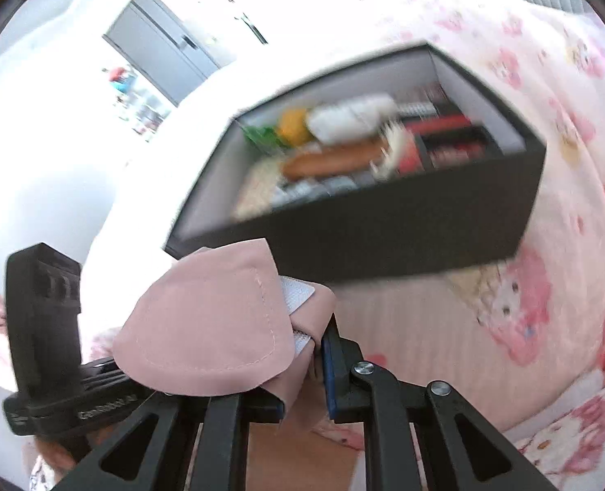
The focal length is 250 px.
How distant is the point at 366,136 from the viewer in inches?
12.72

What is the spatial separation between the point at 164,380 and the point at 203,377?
14 mm

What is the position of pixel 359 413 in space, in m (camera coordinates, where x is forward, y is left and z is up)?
(0.063, -0.017, -0.051)

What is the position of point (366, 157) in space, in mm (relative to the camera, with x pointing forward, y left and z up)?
(307, -82, 115)

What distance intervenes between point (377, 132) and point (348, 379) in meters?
0.331

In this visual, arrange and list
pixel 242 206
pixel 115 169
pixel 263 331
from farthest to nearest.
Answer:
pixel 115 169, pixel 242 206, pixel 263 331

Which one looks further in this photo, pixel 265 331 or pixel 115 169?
pixel 115 169

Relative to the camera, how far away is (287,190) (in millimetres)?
357

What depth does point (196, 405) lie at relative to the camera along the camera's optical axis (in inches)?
2.54

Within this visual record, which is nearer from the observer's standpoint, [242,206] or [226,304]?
[226,304]

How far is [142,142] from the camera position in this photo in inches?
81.40

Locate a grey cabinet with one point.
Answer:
(161, 44)

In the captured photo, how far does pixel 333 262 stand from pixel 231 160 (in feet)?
0.884

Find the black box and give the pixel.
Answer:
(390, 239)

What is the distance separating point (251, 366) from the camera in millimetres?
70

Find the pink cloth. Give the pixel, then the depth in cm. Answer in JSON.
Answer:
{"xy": [203, 325], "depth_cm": 8.3}

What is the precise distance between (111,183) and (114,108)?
806 millimetres

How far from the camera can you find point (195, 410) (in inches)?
2.50

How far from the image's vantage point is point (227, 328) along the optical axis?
0.082 meters

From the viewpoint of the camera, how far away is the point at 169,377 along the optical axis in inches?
2.54
